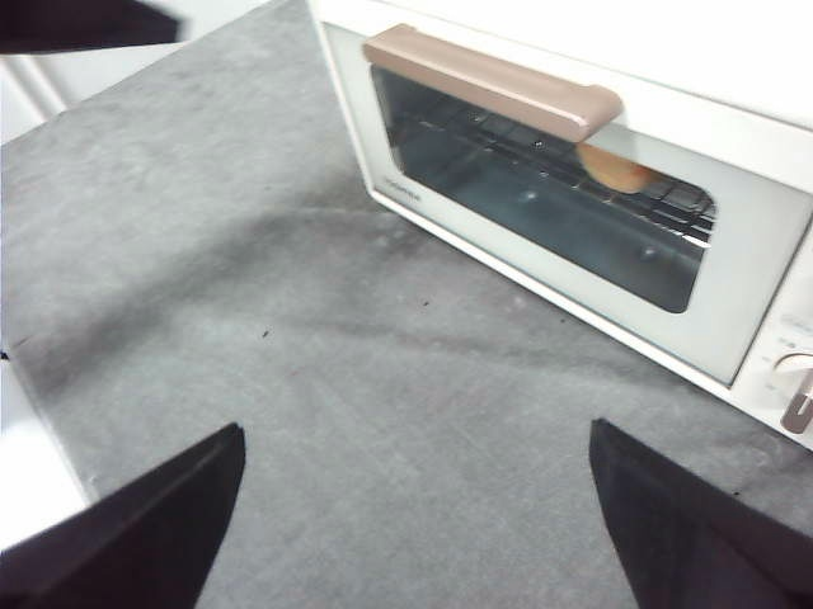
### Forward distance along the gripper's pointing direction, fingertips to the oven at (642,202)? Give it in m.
0.280m.

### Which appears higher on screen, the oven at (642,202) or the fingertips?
The oven at (642,202).

